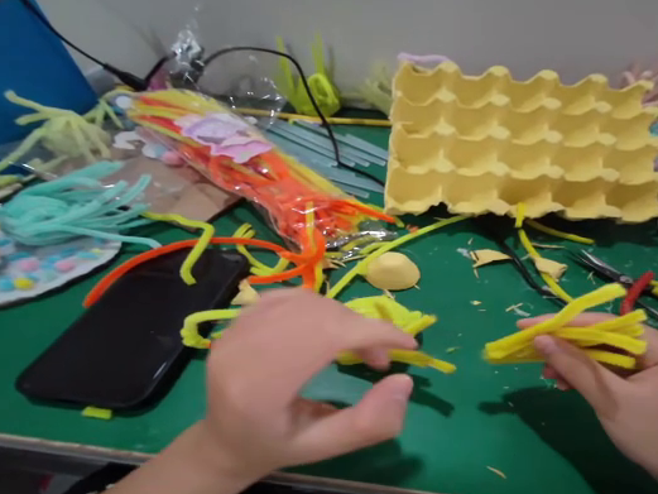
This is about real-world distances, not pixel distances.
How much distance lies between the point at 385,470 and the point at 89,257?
0.307 meters

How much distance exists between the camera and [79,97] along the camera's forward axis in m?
0.538

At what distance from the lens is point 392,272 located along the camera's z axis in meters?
0.314

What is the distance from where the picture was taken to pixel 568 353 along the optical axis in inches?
6.34

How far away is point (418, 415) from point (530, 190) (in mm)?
291

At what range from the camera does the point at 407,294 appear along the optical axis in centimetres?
30.7

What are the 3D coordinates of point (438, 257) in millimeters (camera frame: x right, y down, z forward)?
(97, 12, 342)

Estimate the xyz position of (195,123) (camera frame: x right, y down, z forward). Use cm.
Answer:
(-11.5, -14.4, 43.5)

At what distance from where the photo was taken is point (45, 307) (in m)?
0.316

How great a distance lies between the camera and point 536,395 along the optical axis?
0.708 feet

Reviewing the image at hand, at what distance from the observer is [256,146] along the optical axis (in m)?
0.399

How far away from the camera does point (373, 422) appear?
118mm

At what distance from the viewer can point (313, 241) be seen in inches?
12.59

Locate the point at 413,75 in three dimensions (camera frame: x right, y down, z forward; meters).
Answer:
(0.091, -0.221, 0.441)
